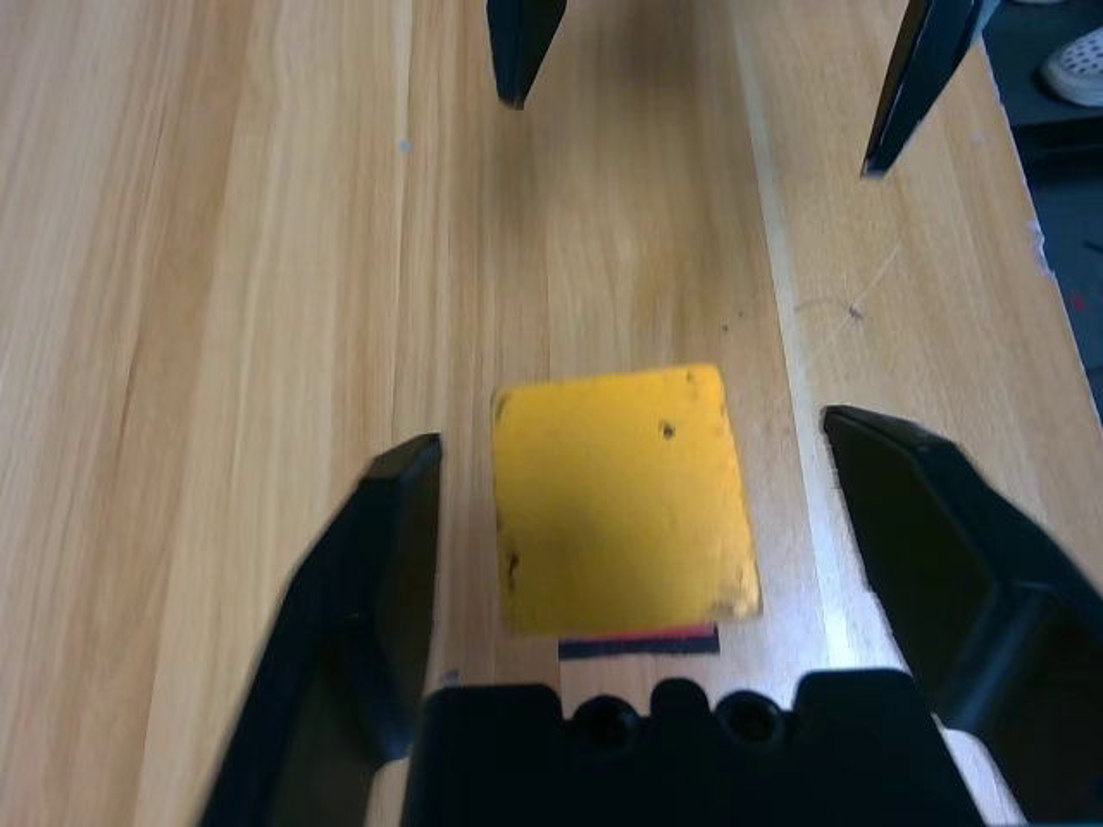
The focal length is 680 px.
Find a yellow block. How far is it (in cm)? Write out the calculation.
Location: (617, 483)
Edge pixels: (603, 378), (636, 630)
Span in the image = sqrt((636 - 603)^2 + (630 - 378)^2) = 254 px
Real span ≈ 4.8 cm
Distance from the camera = focal length * real span / span in the image = 680 * 4.8 / 254 = 12.9 cm
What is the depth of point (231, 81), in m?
0.305
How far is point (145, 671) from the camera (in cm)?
22.7
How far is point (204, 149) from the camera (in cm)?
29.5
